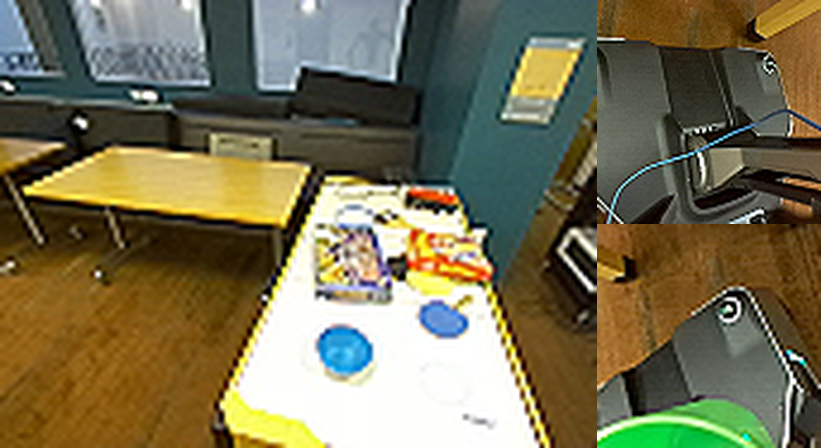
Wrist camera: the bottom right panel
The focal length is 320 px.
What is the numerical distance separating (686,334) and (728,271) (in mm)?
363

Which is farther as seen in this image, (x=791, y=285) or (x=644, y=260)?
(x=644, y=260)

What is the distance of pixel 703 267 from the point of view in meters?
1.067

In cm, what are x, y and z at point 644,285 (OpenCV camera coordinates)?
(-23.8, -18.8, 121.0)

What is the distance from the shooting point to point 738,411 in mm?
175

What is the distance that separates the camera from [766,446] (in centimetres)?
14.2

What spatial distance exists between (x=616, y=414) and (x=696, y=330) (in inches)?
12.67

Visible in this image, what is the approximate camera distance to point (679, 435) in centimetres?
16.6

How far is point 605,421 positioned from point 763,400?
470 mm

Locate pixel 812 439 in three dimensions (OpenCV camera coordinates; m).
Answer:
(0.216, 0.217, 0.637)

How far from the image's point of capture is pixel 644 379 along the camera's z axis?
33.38 inches

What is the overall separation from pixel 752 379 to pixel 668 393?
0.252 metres

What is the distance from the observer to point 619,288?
1.279 metres

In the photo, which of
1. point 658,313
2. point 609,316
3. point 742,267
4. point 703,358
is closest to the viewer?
point 703,358

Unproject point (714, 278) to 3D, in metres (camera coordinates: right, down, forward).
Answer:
(0.019, -0.187, 1.040)

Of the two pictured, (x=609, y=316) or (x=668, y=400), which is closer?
(x=668, y=400)

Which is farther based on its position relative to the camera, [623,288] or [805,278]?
[623,288]

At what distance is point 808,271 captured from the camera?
86.9cm

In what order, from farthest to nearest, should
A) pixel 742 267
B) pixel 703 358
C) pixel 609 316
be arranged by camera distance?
pixel 609 316 > pixel 742 267 > pixel 703 358

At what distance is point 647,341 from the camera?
1174 mm

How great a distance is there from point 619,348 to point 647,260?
0.350 metres

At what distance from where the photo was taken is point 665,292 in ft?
3.772

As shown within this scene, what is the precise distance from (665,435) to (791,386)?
0.435 meters
